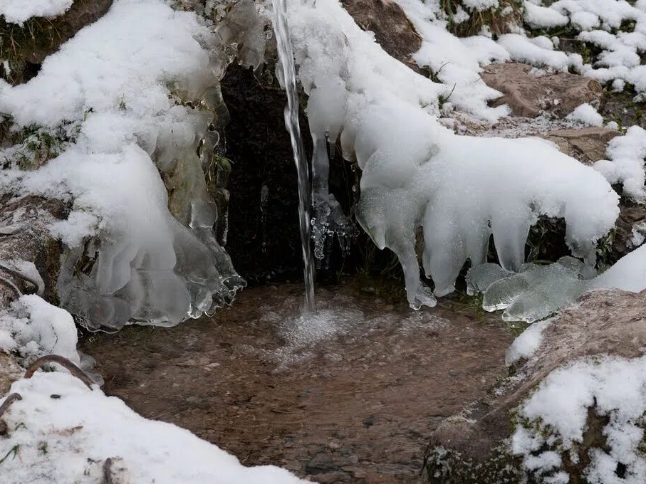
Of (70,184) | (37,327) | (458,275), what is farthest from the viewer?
(458,275)

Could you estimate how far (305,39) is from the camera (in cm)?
355

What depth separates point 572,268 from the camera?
3503 millimetres

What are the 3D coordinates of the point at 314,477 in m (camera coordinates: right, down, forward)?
(-0.03, 0.71, 2.28)

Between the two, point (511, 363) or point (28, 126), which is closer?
point (511, 363)

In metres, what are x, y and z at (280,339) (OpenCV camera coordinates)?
(-0.19, 0.43, 3.36)

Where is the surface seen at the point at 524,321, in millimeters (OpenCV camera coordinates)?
(902, 356, 3360)

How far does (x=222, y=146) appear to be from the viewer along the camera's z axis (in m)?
3.58

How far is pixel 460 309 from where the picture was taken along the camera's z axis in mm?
3538

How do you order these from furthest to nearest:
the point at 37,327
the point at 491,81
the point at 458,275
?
the point at 491,81
the point at 458,275
the point at 37,327

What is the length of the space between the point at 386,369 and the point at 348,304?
655 mm

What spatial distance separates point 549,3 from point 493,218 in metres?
3.12

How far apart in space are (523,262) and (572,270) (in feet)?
0.75

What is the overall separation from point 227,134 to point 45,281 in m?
1.25

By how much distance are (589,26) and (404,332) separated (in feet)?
11.0

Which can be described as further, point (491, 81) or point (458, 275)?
point (491, 81)

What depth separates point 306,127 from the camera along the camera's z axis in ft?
12.1

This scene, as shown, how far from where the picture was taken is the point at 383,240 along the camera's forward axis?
11.3 feet

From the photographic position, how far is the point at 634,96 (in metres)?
5.08

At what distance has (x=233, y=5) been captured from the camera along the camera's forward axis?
3.53 metres

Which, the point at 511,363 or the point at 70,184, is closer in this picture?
the point at 511,363

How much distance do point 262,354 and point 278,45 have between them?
142 cm

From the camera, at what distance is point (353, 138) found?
141 inches
